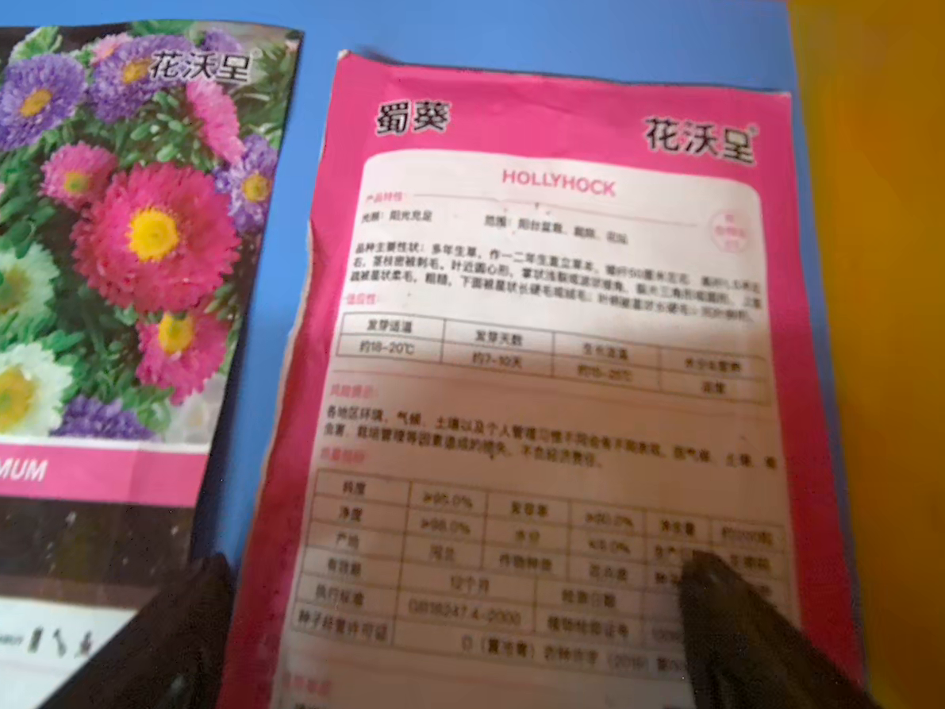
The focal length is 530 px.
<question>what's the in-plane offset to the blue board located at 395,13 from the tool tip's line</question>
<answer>Left 1.5 centimeters and up 8.5 centimeters.</answer>
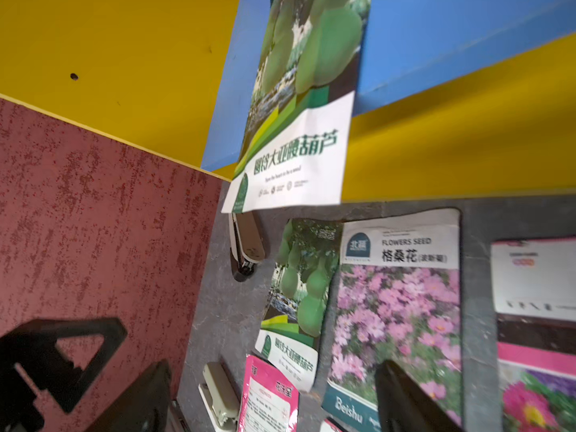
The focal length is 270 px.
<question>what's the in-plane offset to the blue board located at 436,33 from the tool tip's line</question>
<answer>Right 5.5 centimeters and up 10.1 centimeters.</answer>
